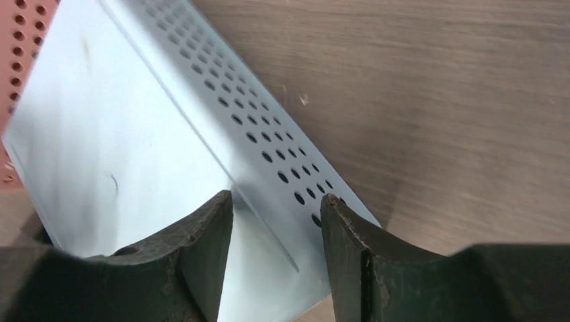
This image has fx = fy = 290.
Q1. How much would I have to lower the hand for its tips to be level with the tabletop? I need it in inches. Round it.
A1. 3in

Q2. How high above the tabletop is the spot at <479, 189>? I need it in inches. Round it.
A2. 0in

